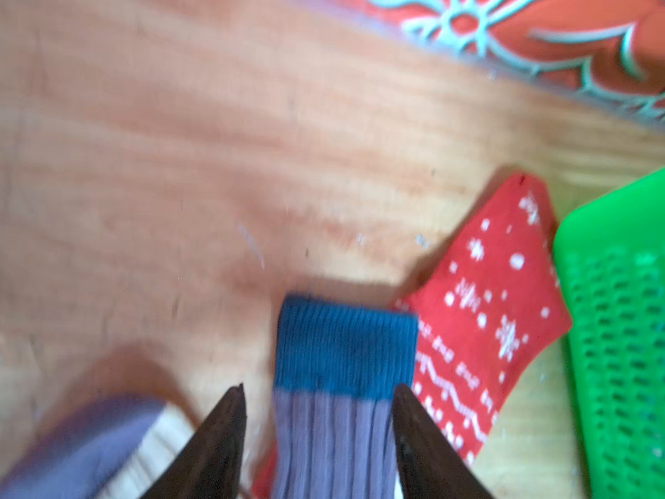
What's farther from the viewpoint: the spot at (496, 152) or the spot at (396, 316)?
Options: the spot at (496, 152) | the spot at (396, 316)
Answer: the spot at (496, 152)
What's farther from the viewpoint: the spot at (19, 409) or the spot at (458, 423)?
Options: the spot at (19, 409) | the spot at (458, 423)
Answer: the spot at (458, 423)
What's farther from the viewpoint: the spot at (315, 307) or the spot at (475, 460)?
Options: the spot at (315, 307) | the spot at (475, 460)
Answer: the spot at (475, 460)
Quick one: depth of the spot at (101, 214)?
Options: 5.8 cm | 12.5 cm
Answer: 12.5 cm
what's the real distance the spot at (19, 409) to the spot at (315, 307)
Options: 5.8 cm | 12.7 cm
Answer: 12.7 cm
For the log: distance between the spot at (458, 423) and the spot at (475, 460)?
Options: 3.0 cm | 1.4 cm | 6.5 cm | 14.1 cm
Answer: 3.0 cm
